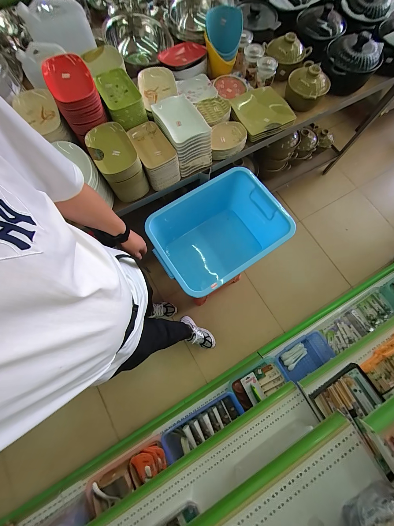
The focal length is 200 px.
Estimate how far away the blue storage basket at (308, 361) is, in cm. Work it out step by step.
Edge pixels: (282, 370), (327, 342)
Actual size ≈ 29.2 cm
Apparent size = √((327 − 282)² + (370 − 342)²) = 53 px
Distance from the camera = focal length × actual size ÷ apparent size = 200 × 29.2 ÷ 53 = 110.2 cm
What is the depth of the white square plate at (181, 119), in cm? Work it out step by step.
Edge pixels: (177, 95), (210, 139)
Actual size ≈ 19.2 cm
Apparent size = √((210 − 177)² + (139 − 95)²) = 55 px
Distance from the camera = focal length × actual size ÷ apparent size = 200 × 19.2 ÷ 55 = 69.8 cm
